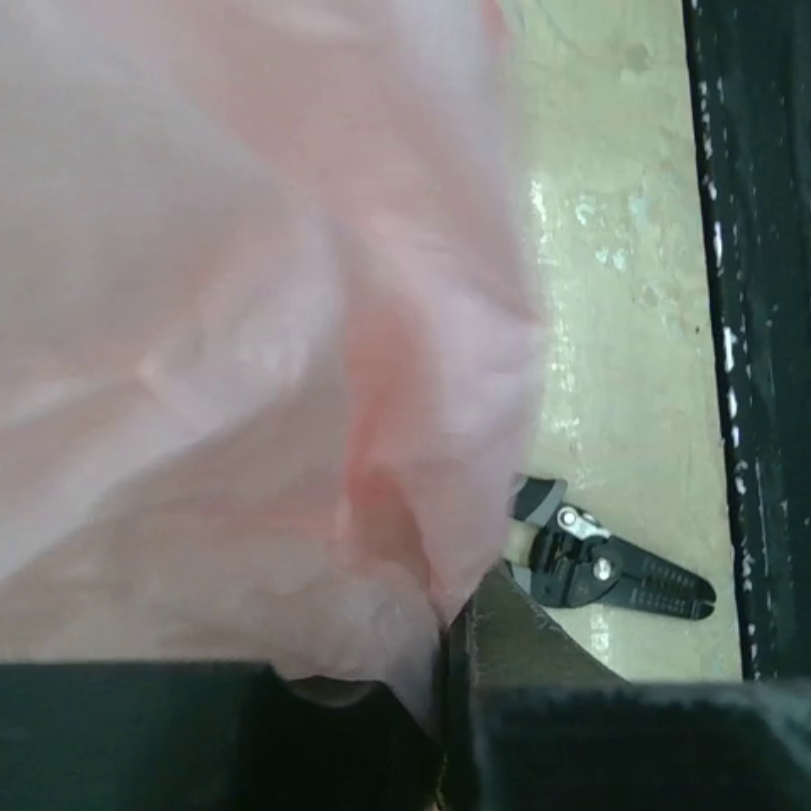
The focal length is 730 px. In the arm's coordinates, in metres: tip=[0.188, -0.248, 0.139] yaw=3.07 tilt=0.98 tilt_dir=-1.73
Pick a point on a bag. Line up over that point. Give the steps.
Bag: pixel (156, 325)
Spot straight below the gripper: (420, 521)
Error right in the picture ≈ -0.076 m
Error up in the picture ≈ 0.053 m
Picture right, in the arm's axes = (cos(yaw), sin(yaw)) = (cos(3.07), sin(3.07)) = (-0.997, 0.072)
Picture up, in the arm's axes = (-sin(yaw), cos(yaw)) = (-0.072, -0.997)
Move = error right · picture right + error up · picture up = -0.076 · (-0.997, 0.072) + 0.053 · (-0.072, -0.997) = (0.072, -0.058) m
Goal = tip + move = (0.188, -0.248) + (0.072, -0.058) = (0.260, -0.306) m
Distance to move = √(0.072² + (-0.058)²) = 0.092 m
Lined up before moving (within 0.02 m)? 0.092 ≥ 0.02, so no
